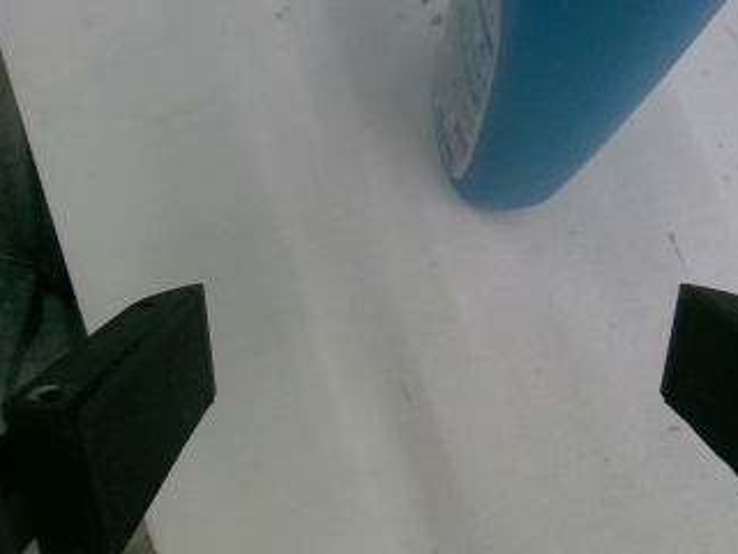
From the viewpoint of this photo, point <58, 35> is 22.7 cm away.
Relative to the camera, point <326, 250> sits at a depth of 20.7 cm.
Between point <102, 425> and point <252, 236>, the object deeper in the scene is point <252, 236>.
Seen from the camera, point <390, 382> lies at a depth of 19.9 cm.
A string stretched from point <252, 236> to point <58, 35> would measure 12.8 cm.
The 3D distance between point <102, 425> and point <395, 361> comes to 14.3 cm.
